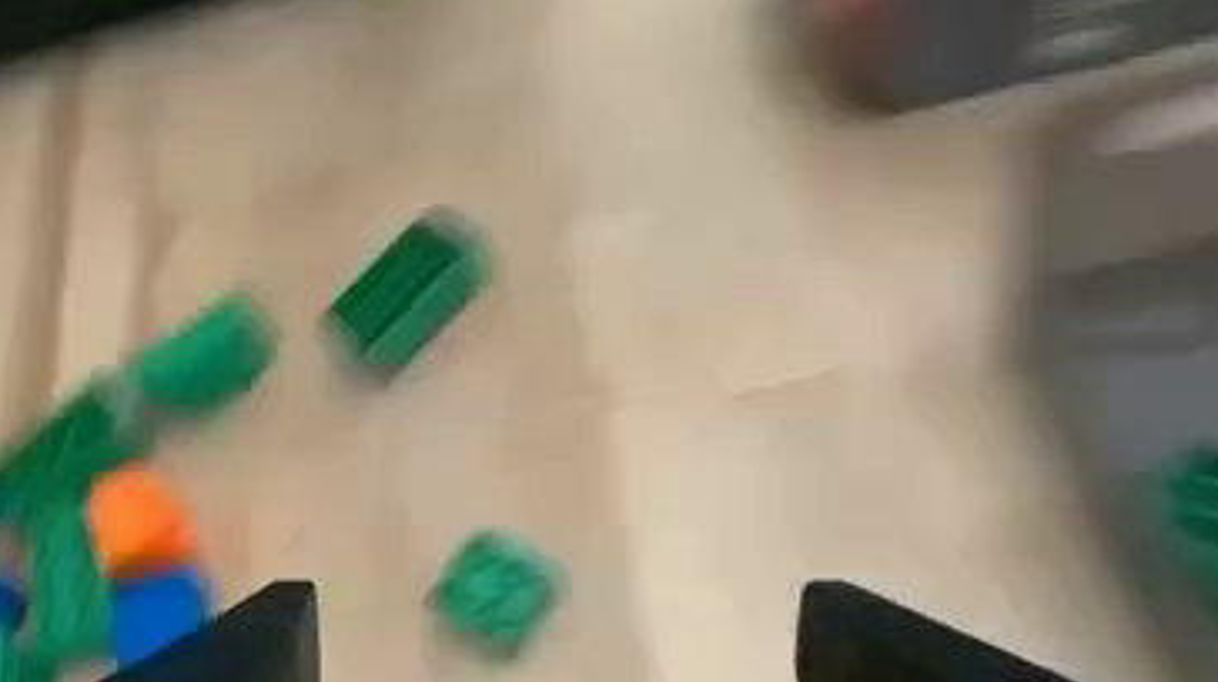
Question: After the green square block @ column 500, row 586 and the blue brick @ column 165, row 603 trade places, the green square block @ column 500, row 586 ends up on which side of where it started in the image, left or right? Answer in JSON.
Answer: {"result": "left"}

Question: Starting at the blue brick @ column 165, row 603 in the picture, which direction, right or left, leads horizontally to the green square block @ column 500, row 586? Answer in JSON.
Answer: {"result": "right"}

